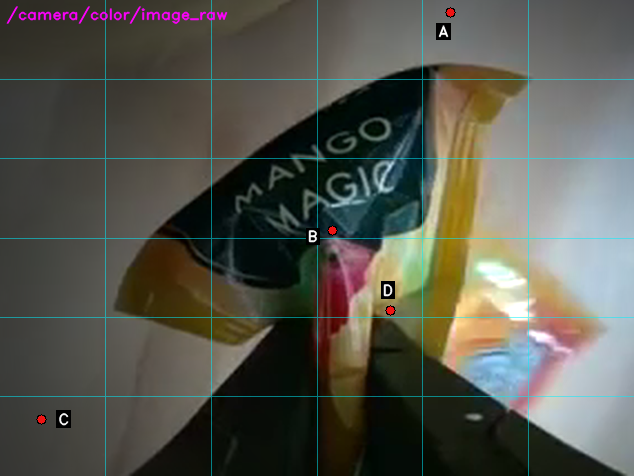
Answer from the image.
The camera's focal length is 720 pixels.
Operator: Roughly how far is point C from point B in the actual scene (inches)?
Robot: 4.3 inches.
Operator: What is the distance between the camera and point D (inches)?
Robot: 4.3 inches.
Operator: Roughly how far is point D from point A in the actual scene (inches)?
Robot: 4.0 inches.
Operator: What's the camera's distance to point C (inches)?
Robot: 6.8 inches.
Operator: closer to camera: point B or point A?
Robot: Point B.
